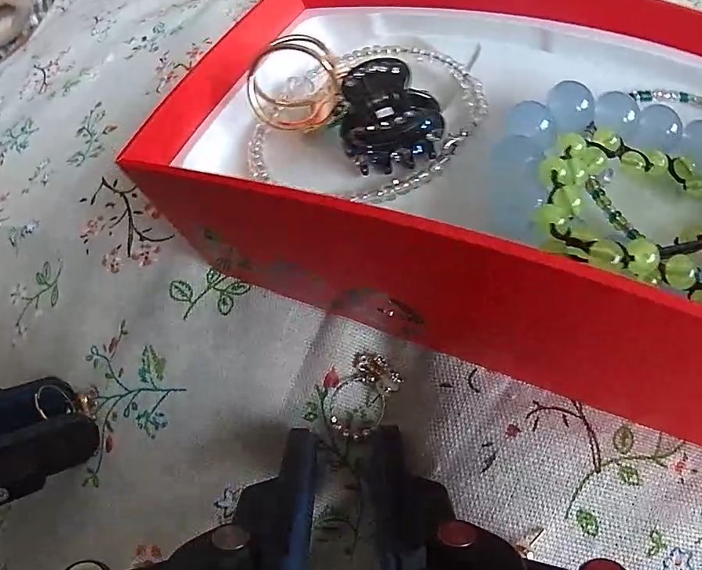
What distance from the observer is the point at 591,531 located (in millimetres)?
88

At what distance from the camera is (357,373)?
0.424ft

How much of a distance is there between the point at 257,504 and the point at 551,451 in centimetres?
6.6

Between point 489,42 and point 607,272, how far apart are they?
0.095 m

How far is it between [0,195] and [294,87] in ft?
0.660

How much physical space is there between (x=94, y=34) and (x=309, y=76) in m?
0.274

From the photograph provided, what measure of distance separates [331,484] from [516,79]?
4.64 inches

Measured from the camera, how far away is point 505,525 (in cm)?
9.3

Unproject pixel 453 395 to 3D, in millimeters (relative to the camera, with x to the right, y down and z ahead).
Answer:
(25, 27, 115)

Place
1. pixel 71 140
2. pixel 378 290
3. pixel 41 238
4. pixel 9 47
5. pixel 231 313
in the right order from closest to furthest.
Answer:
1. pixel 378 290
2. pixel 231 313
3. pixel 41 238
4. pixel 71 140
5. pixel 9 47

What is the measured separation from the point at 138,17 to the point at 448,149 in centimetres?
31.2

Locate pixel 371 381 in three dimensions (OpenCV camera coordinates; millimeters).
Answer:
(6, 26, 126)

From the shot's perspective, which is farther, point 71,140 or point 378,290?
point 71,140

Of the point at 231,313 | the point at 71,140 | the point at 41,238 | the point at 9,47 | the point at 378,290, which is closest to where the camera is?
the point at 378,290

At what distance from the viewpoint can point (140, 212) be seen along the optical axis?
17.6 cm

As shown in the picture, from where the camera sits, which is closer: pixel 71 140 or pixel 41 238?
pixel 41 238

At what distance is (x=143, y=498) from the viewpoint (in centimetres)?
12.3

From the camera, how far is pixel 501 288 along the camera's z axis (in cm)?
8.0

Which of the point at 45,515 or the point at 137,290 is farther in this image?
the point at 137,290

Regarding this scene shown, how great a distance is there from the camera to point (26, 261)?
0.184m

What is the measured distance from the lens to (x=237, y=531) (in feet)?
0.251

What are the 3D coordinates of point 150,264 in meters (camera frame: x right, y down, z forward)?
(-0.073, -0.008, 0.165)

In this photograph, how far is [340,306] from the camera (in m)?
0.131
